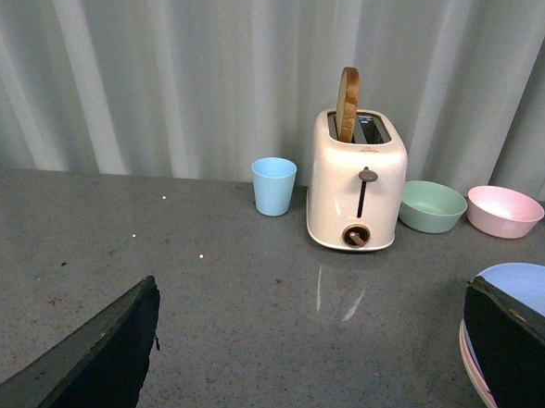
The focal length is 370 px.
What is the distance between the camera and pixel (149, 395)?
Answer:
0.363 metres
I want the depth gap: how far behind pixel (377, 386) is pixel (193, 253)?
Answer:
0.186 metres
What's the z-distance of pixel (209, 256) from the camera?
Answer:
0.554 metres
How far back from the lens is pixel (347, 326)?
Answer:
0.445 metres
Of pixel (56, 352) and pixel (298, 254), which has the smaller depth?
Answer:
pixel (56, 352)
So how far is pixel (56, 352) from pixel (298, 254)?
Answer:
0.502 metres
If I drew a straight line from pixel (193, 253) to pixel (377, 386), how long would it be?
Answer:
0.317 metres
